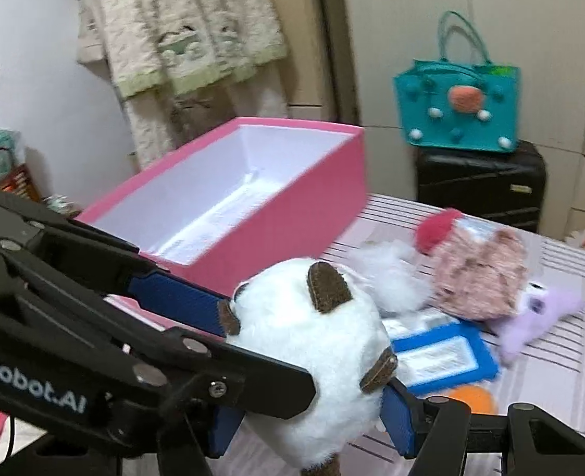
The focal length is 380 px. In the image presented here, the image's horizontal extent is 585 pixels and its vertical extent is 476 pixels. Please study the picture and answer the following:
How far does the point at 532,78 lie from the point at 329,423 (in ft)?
3.606

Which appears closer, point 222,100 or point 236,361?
point 236,361

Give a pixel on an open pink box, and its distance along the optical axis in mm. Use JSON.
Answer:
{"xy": [288, 226], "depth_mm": 365}

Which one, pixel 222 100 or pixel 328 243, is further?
pixel 222 100

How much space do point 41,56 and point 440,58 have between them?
4.507ft

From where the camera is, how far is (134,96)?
0.948m

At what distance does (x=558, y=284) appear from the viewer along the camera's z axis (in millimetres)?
335

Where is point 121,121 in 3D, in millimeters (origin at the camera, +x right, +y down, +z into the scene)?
(-737, -526, 1521)

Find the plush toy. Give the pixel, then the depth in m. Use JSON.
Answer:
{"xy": [315, 341], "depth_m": 0.126}

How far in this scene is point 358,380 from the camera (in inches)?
4.82

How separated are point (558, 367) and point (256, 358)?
292 mm

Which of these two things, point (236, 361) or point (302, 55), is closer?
point (236, 361)

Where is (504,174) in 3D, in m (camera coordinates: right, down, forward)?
(0.511, -0.170, 0.842)

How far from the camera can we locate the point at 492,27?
0.828 meters

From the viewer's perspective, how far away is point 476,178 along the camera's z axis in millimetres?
881

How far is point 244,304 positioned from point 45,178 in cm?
151.7

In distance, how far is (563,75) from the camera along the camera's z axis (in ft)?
2.623

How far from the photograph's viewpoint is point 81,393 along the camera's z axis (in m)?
0.062

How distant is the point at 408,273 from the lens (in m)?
0.308
